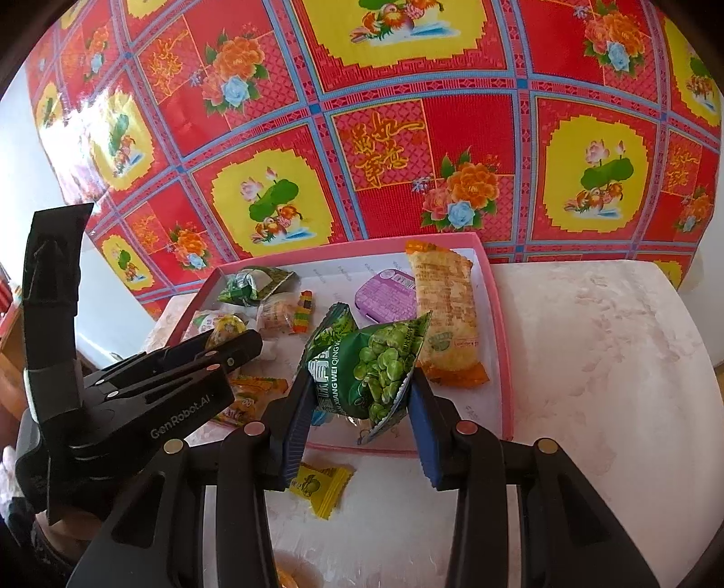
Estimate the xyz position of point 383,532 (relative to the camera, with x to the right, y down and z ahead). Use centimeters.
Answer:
(1.1, 12.4, 11.2)

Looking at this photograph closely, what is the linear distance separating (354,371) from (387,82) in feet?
0.59

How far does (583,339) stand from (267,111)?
0.946 ft

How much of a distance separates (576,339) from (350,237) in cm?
20.7

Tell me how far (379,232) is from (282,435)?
0.644 ft

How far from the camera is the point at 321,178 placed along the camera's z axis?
0.21 m

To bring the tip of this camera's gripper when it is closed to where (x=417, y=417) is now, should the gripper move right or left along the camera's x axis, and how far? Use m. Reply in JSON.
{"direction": "right", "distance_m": 0.018}

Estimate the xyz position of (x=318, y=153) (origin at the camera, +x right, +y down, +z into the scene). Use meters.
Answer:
(-0.034, -0.115, 0.190)

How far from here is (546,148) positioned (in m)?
0.15

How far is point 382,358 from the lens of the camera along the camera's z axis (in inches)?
4.25

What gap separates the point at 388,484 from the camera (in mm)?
132

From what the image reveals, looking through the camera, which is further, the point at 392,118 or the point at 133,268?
the point at 133,268

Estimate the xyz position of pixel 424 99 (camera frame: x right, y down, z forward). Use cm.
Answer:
(4.2, -13.8, 14.8)

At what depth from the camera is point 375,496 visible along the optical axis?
129 mm

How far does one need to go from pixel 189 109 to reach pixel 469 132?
0.23 m

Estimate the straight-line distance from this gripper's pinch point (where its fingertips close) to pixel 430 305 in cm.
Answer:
6.8

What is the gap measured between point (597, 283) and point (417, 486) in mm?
216

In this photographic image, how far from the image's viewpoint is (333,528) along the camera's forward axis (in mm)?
119

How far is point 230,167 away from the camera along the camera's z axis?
202mm

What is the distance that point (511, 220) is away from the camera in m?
0.20

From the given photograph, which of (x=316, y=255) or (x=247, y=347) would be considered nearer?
(x=247, y=347)

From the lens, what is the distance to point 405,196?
20.9 centimetres

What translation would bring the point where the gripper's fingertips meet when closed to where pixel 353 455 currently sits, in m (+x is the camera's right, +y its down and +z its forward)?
(-0.007, 0.055, 0.020)

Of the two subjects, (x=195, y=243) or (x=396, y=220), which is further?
(x=195, y=243)

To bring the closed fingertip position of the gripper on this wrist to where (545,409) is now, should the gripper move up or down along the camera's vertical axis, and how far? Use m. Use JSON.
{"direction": "down", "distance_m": 0.028}

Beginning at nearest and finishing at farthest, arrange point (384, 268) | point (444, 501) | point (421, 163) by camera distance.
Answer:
point (444, 501), point (421, 163), point (384, 268)

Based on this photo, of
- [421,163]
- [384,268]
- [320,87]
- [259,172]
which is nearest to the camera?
[320,87]
